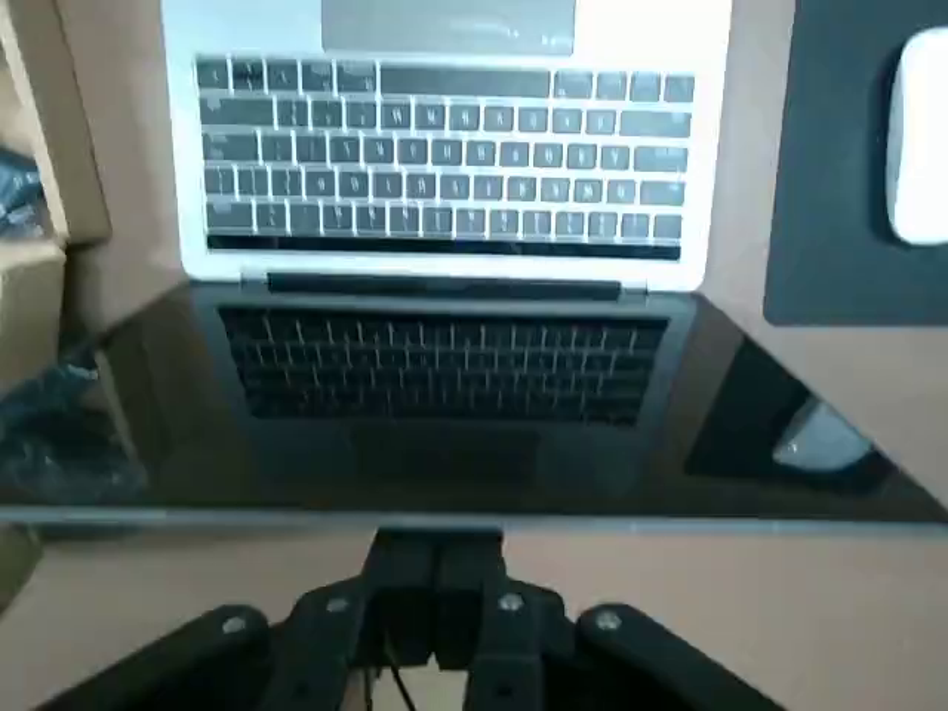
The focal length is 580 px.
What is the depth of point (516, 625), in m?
0.095
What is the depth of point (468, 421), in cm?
19.7
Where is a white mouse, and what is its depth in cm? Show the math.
Position in the image: (916, 162)
Endpoints: (916, 34), (916, 243)
Size in pixels = 243 − 34 = 209 px
Physical size ≈ 11.1 cm
Depth = focal length × physical size ÷ size in pixels = 580 × 11.1 ÷ 209 = 30.8 cm
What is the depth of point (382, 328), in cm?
27.7
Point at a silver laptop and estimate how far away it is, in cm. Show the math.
Position in the image: (498, 139)
Endpoints: (174, 145), (716, 145)
Size in pixels = 716 − 174 = 542 px
Physical size ≈ 30.5 cm
Depth = focal length × physical size ÷ size in pixels = 580 × 30.5 ÷ 542 = 32.6 cm
